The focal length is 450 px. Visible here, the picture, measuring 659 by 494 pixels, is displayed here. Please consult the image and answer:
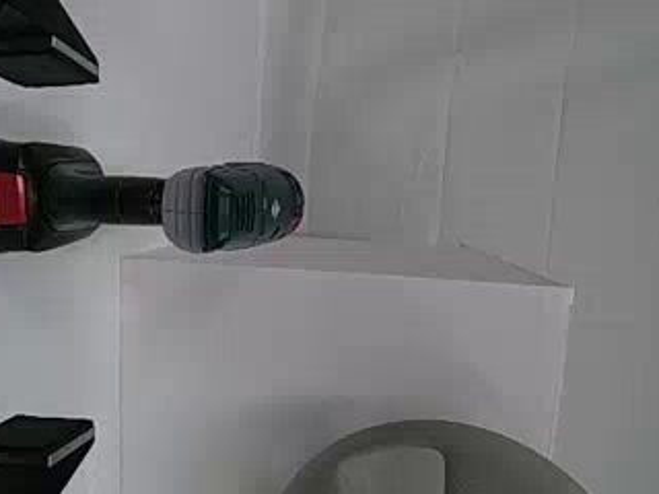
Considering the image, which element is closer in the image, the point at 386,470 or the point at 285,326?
the point at 386,470

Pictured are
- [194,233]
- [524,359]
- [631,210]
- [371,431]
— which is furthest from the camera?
[631,210]

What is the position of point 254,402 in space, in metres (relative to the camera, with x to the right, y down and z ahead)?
(-0.070, 0.144, 0.408)

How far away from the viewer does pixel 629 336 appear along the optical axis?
972 mm

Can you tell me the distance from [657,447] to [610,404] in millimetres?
146

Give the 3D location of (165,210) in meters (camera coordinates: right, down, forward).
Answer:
(-0.079, -0.017, 0.211)

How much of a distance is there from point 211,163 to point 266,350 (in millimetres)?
356

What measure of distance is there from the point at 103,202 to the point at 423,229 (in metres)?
0.795

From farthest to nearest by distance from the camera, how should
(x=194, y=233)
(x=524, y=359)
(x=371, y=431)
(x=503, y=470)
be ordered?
1. (x=524, y=359)
2. (x=371, y=431)
3. (x=503, y=470)
4. (x=194, y=233)

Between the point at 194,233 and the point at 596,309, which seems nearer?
the point at 194,233

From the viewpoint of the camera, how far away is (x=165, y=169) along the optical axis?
500 millimetres

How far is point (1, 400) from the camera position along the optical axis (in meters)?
0.271

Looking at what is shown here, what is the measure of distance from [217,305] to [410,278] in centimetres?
17.5

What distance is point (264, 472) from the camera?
0.415 metres

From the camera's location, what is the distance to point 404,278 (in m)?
0.391

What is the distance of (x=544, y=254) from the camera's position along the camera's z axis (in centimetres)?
96.0

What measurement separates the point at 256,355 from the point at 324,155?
25.07 inches

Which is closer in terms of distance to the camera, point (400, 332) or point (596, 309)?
point (400, 332)

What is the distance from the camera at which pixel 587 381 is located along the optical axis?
3.229ft

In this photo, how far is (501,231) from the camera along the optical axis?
961 millimetres

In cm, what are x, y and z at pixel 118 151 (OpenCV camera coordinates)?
(-19.3, -8.7, 39.8)

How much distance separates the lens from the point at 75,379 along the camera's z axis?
0.346 meters

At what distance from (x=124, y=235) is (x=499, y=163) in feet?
2.572
